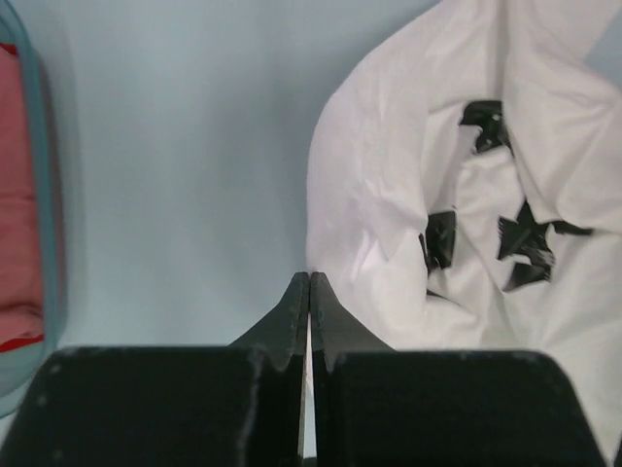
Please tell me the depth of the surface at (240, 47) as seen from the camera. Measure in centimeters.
It's 36.0 centimetres away.
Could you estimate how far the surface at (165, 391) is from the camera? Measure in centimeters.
3.2 centimetres from the camera.
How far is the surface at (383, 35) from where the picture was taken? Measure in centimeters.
Somewhere near 36.9 centimetres.
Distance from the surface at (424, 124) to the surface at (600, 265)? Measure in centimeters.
Around 25.3 centimetres.
